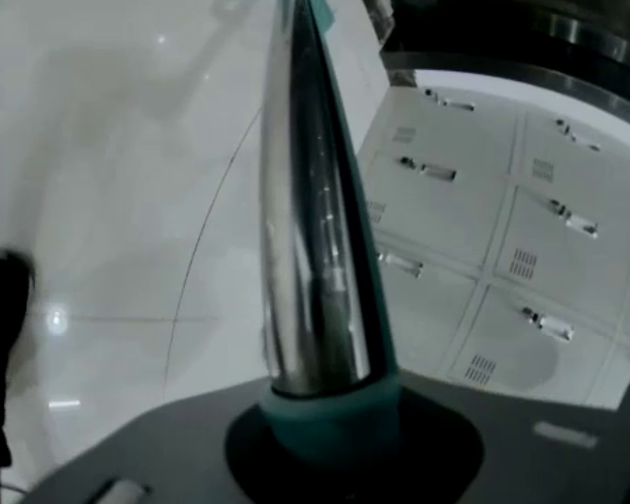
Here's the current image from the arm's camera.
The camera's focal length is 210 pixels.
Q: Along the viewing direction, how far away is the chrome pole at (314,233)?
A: It's roughly 3.0 inches from the lens.
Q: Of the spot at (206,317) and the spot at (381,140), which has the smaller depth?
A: Closer: the spot at (206,317)
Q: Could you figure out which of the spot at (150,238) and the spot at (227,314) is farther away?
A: It would be the spot at (227,314).
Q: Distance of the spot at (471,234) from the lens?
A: Maybe 17.9 inches.
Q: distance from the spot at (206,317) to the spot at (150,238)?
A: Close to 8.1 inches.
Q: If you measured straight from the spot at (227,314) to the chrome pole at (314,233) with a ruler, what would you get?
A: 18.5 inches
